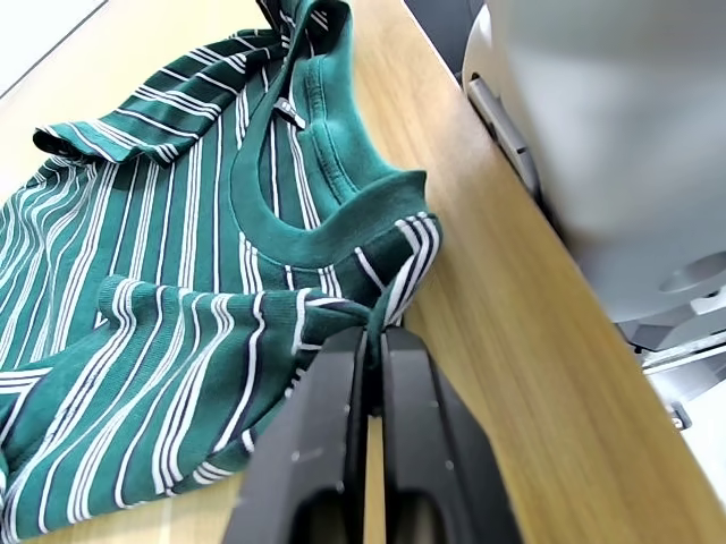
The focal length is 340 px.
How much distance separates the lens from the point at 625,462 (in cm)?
7.8

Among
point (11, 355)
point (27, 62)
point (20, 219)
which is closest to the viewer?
point (11, 355)

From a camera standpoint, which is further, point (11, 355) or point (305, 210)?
point (11, 355)

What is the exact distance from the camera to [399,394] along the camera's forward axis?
0.213 ft

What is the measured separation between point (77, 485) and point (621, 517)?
154 millimetres

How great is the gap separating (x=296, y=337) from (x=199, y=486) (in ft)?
0.18

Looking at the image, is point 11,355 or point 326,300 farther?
point 11,355

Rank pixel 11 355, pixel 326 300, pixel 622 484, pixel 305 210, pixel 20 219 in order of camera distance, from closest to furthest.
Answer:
pixel 622 484, pixel 326 300, pixel 305 210, pixel 11 355, pixel 20 219

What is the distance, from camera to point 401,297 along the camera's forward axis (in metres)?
0.10

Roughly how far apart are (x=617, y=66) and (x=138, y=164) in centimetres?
25.6

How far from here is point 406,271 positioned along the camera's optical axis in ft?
0.34

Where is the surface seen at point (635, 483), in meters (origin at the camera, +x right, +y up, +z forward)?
(0.059, -0.042, 0.076)

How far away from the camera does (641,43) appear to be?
0.07 meters

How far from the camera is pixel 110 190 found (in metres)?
0.23

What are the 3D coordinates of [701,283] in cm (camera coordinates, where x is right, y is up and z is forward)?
(12.0, 0.4, 12.2)

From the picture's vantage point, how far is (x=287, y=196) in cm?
15.0

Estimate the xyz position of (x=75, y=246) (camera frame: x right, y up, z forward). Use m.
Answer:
(-0.190, 0.031, 0.223)

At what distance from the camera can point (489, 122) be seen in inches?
4.94

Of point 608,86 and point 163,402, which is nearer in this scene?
point 608,86

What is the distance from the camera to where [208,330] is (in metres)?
0.12

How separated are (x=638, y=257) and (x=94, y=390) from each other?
7.73 inches

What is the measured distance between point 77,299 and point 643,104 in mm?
250
